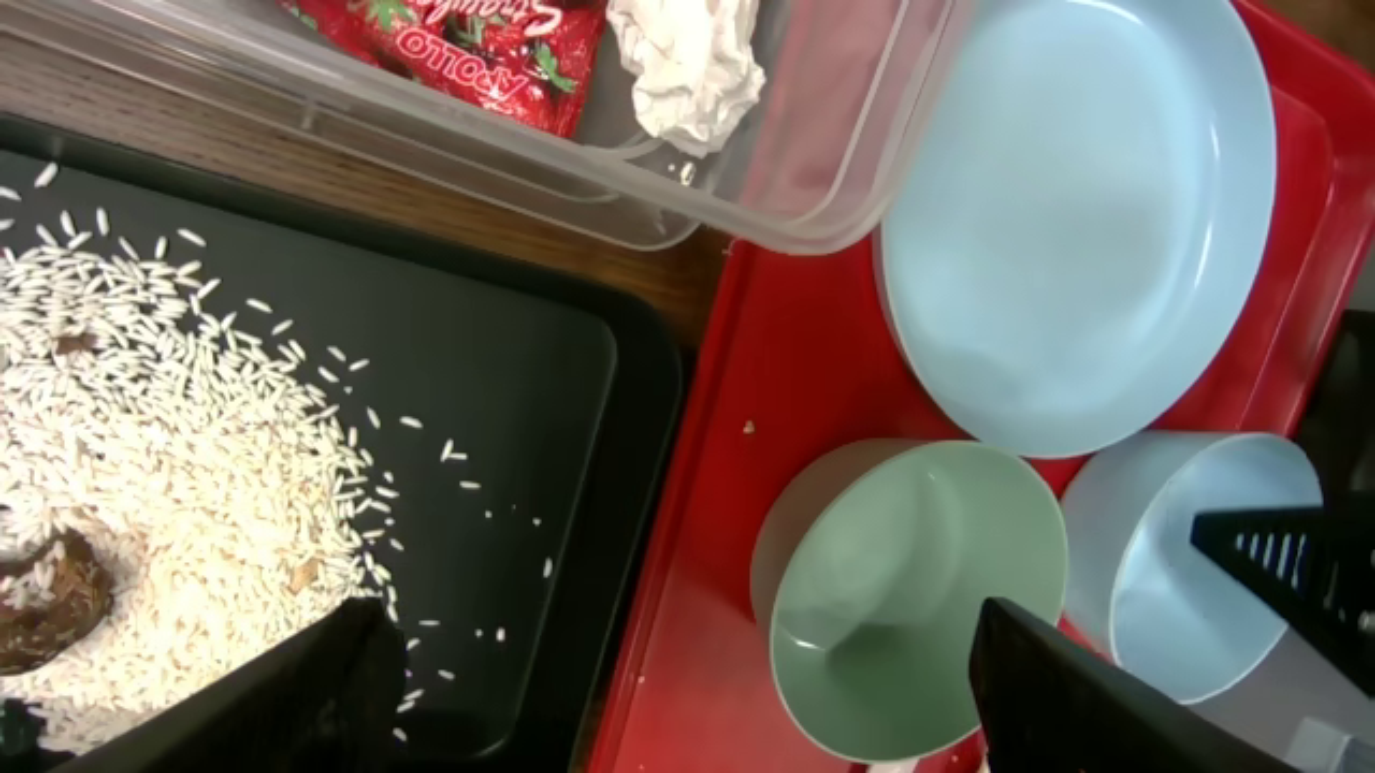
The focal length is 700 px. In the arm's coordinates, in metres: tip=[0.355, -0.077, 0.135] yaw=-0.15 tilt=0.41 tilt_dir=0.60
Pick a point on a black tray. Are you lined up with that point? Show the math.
Black tray: at (538, 368)
Where the gripper would land: (553, 415)
Error right in the image ≈ -0.005 m
Error up in the image ≈ 0.015 m
Image right, in the arm's axes = (cos(yaw), sin(yaw)) = (cos(-0.15), sin(-0.15)) = (0.989, -0.149)
Image up, in the arm's axes = (-sin(yaw), cos(yaw)) = (0.149, 0.989)
Move = error right × image right + error up × image up = -0.005 × (0.989, -0.149) + 0.015 × (0.149, 0.989) = (-0.003, 0.016) m
Goal = tip + move = (0.355, -0.077) + (-0.003, 0.016) = (0.352, -0.061) m
Length of the move = √((-0.003)² + 0.016²) = 0.016 m
Lined up (within 0.02 m)? 0.016 < 0.02, so yes
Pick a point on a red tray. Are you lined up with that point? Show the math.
Red tray: at (731, 430)
Where the gripper would land: (553, 415)
Error right in the image ≈ 0.062 m
Error up in the image ≈ -0.010 m
Image right, in the arm's axes = (cos(yaw), sin(yaw)) = (cos(-0.15), sin(-0.15)) = (0.989, -0.149)
Image up, in the arm's axes = (-sin(yaw), cos(yaw)) = (0.149, 0.989)
Move = error right × image right + error up × image up = 0.062 × (0.989, -0.149) + (-0.010) × (0.149, 0.989) = (0.060, -0.019) m
Goal = tip + move = (0.355, -0.077) + (0.060, -0.019) = (0.415, -0.096) m
Length of the move = √(0.060² + (-0.019)²) = 0.063 m
Lined up (within 0.02 m)? 0.063 ≥ 0.02, so no
